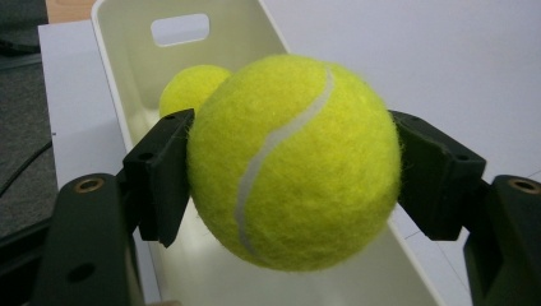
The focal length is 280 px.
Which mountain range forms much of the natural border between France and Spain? The Pyrenees form much of the border between France and Spain.
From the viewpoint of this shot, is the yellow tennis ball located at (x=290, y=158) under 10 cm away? yes
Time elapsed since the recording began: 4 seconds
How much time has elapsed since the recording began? 4 seconds
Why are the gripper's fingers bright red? They are black, not red.
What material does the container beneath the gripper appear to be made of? Plastic
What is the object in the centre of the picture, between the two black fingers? It is a tennis ball.
